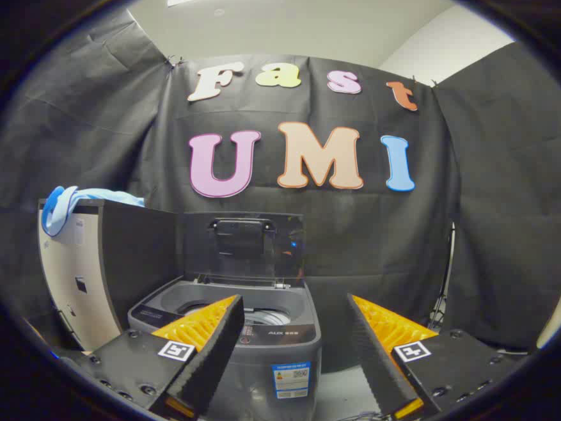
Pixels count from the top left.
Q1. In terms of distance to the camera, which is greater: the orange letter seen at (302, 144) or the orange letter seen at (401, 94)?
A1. the orange letter seen at (401, 94)

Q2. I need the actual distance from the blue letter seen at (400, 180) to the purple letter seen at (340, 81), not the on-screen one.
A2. 64 cm

